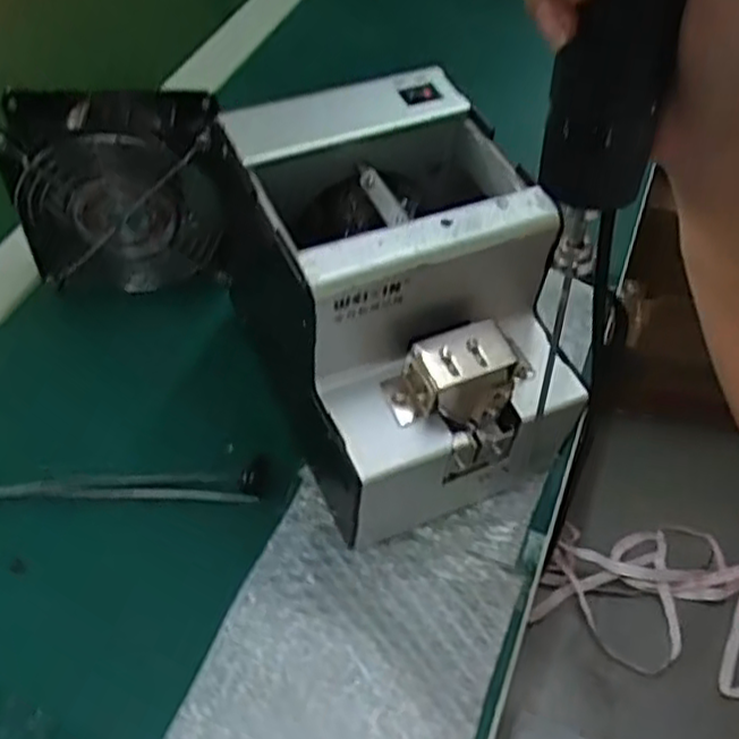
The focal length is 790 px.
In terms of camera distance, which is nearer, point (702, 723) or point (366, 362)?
point (366, 362)

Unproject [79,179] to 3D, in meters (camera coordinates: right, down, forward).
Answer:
(-0.165, -0.108, 0.450)

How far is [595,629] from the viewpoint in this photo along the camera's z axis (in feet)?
3.904

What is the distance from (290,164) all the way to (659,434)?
1.319 meters

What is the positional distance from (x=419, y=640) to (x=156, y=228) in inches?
11.08

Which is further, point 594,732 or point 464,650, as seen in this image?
point 594,732

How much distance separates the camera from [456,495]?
1.408 feet

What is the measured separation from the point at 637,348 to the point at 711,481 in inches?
12.54

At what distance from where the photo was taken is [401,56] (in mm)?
908

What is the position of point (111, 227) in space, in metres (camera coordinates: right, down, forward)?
(-0.153, -0.084, 0.470)

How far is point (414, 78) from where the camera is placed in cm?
43.2

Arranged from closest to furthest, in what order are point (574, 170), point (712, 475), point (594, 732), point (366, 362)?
point (574, 170)
point (366, 362)
point (594, 732)
point (712, 475)

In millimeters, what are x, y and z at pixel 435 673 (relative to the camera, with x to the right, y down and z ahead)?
(31, 143, 373)

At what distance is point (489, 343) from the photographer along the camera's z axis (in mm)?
369

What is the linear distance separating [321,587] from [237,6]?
509mm

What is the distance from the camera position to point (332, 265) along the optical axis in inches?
13.00

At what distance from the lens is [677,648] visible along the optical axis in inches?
46.87

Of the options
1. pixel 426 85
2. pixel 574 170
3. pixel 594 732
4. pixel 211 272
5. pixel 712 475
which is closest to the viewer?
pixel 574 170

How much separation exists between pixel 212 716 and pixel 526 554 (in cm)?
17.8

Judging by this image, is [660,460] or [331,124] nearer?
[331,124]

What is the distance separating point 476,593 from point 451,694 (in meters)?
0.054

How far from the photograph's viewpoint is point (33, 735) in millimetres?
357

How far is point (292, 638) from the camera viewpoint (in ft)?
1.234
